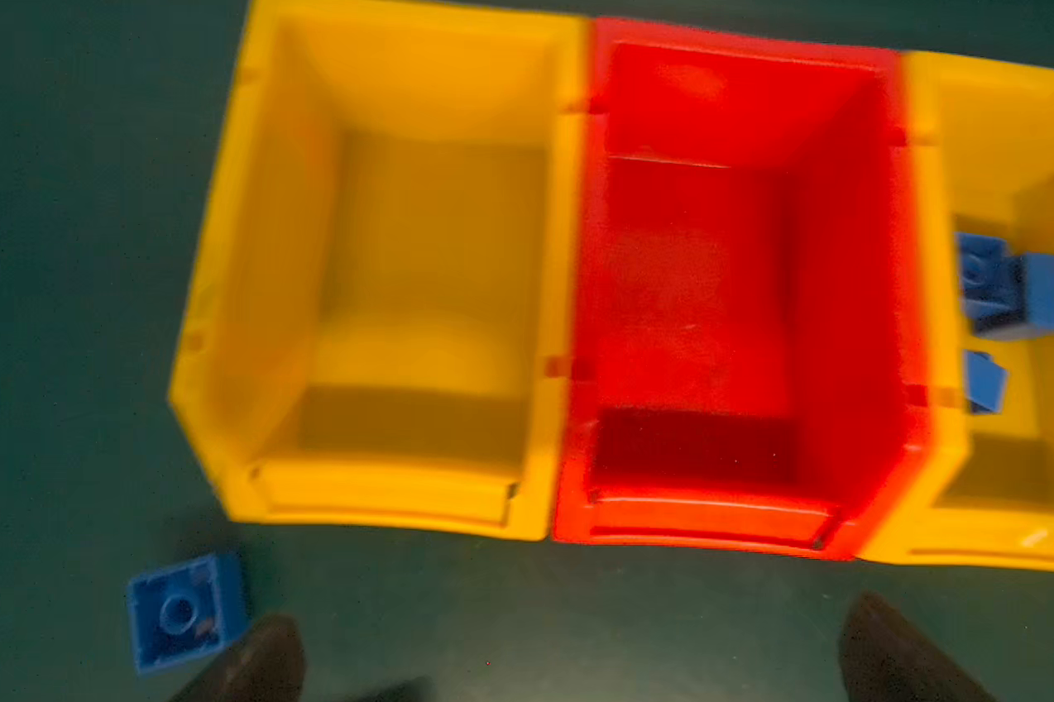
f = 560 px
To grasp the red bin, what opening width is needed (cm)?
Answer: about 11.6 cm
Please report the distance between the lens and the red bin. (in cm)
Answer: about 25.6 cm
I'd like the distance from the camera to the small blue brick near (x=186, y=602). (in cm)
Answer: about 21.5 cm
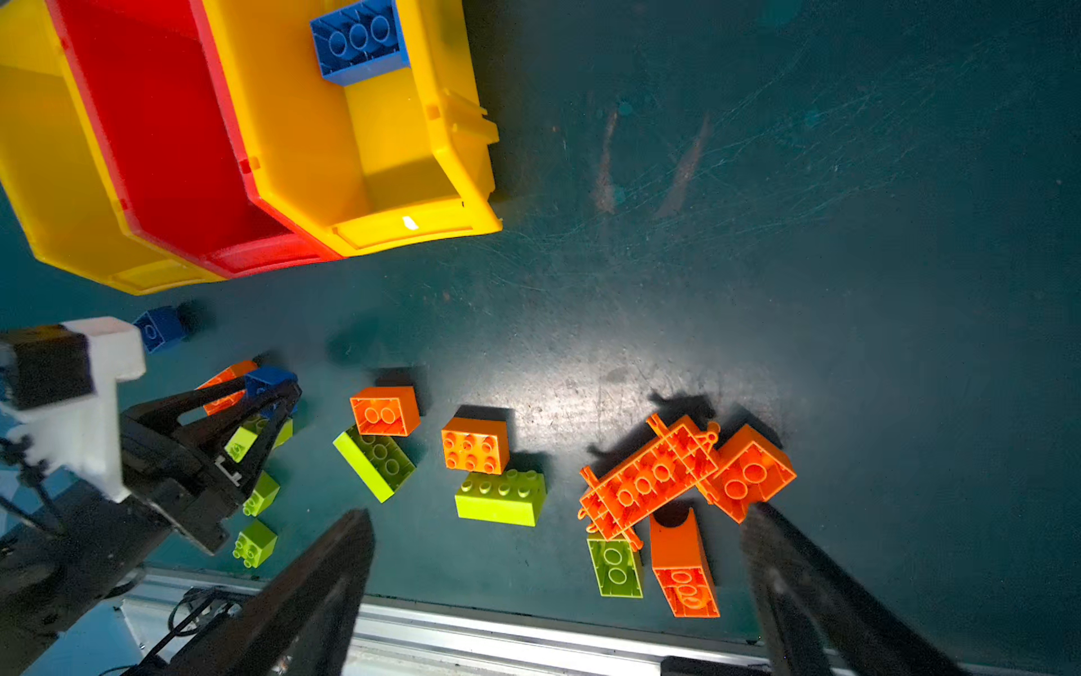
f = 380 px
To grasp the orange brick near (x=384, y=407), what opening width is needed (cm)?
Answer: about 3.8 cm
Please report the distance between the lens and the smaller blue brick near (x=159, y=325). (in cm)
Answer: about 35.9 cm
I'd like the distance from the camera to the red plastic bin near (x=133, y=48). (in cm)
Answer: about 25.2 cm
